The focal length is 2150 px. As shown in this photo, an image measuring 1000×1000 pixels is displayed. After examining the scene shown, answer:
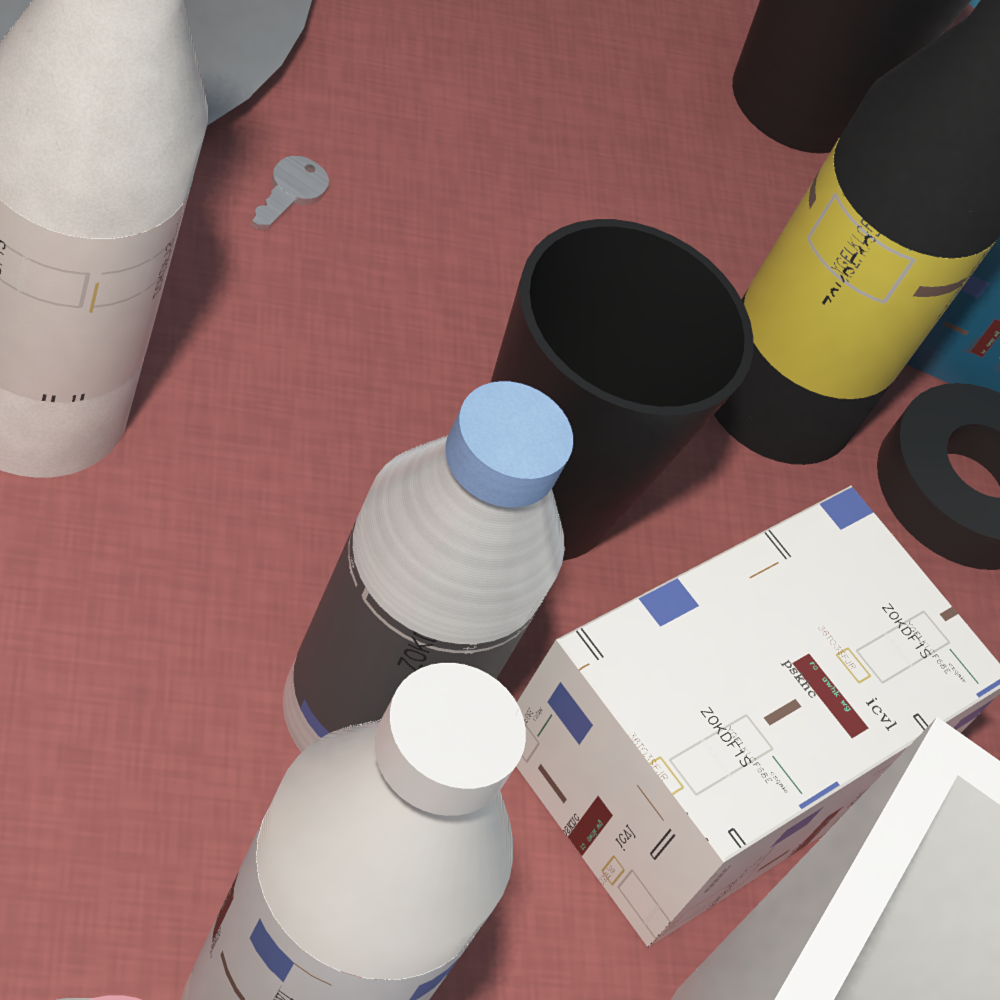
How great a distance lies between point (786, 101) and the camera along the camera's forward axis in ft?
2.76

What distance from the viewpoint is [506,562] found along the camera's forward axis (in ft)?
1.82

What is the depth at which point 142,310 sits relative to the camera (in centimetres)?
62.1

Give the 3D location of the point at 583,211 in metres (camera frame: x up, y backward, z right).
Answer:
(0.108, -0.805, 0.031)

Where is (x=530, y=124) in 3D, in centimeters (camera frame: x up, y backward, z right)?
(14.3, -82.3, 1.2)

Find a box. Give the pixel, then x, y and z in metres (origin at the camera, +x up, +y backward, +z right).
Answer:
(744,708), at (-0.060, -0.622, 0.071)

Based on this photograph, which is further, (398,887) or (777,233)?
(777,233)

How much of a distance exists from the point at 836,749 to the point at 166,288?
274mm

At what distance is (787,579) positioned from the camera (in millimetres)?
654

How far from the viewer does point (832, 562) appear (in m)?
0.66

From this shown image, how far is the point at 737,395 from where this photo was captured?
2.469 ft

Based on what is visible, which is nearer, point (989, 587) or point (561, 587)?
point (561, 587)

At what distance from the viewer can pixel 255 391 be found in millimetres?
713

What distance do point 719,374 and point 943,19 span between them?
0.22 metres

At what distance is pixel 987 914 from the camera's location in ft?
1.71

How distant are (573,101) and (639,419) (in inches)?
9.74

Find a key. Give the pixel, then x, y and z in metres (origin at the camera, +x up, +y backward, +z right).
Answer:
(291, 189), at (0.110, -0.763, -0.074)

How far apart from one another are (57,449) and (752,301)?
0.791ft

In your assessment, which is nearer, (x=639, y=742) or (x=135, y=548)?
(x=639, y=742)
